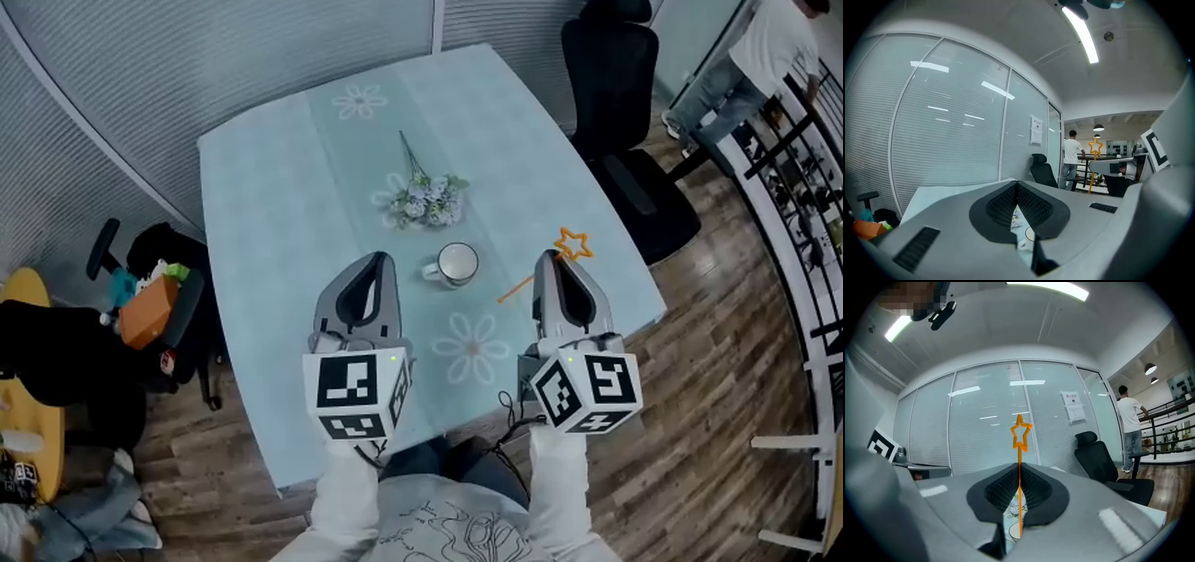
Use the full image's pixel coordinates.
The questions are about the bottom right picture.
distance between the spot at (1058, 362) and the spot at (1060, 383) (inches) ... 20.2
the spot at (1043, 400) or the spot at (1033, 348) farther away ... spot at (1033, 348)
the spot at (1037, 432)/the spot at (1058, 362) farther from lens ... spot at (1058, 362)
lens-to-spot at (1047, 437) distance (inches) ... 38.0
the spot at (953, 362) depth estimate (inches) ... 44.7
